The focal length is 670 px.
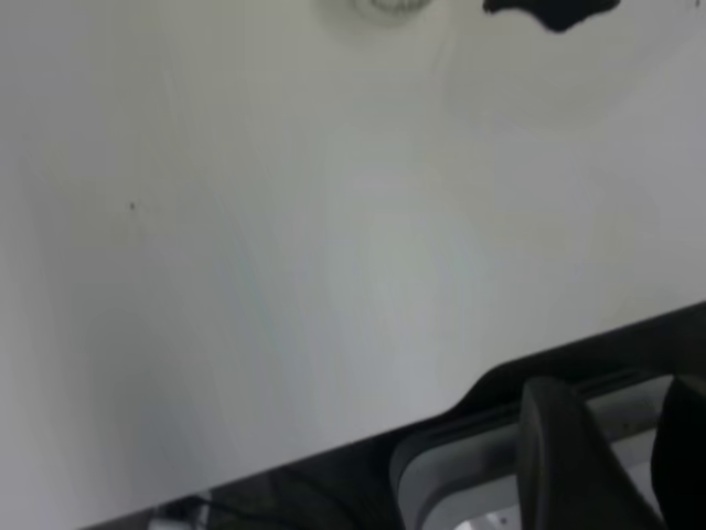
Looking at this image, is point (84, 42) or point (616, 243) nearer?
point (84, 42)

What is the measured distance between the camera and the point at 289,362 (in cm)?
54.3

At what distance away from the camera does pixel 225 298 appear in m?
0.537

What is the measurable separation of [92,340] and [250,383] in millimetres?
126

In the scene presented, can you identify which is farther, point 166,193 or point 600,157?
point 600,157

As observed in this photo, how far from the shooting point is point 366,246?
549 millimetres

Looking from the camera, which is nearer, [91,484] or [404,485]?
[91,484]

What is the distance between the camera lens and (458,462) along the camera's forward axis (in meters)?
1.178

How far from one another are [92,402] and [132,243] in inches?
5.00

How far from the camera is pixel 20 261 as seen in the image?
1.706 ft

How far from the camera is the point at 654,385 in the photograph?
1.102 m

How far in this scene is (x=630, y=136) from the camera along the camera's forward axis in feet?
1.871

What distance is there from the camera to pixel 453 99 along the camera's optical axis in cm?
55.6

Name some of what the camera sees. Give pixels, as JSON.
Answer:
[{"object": "grey housing", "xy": [463, 475]}]

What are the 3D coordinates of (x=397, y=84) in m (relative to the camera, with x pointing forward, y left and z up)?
(0.551, -0.030, 0.153)

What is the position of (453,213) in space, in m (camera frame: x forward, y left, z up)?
(0.556, -0.077, 0.049)

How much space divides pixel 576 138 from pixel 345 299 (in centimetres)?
23.4

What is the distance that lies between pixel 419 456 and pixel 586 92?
0.826 m
